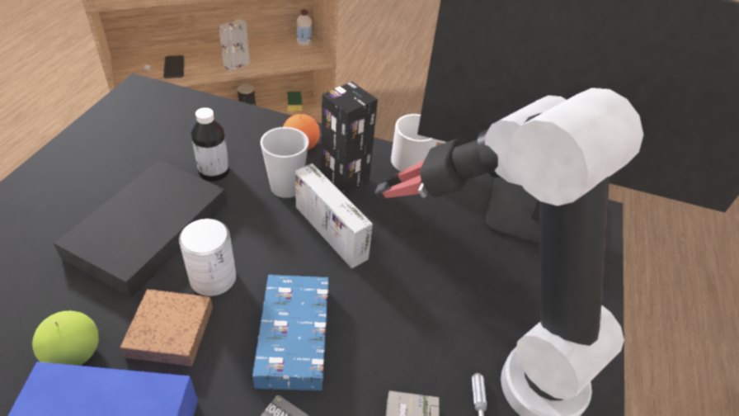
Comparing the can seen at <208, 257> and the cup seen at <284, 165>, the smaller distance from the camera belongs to the can.
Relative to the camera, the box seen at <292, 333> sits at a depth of 31.7 in.
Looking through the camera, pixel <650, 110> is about 33.9 in away.
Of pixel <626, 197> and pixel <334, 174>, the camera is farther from pixel <626, 197>.
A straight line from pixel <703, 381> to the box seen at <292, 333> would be 59.5 in long.
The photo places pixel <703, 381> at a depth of 67.2 in.
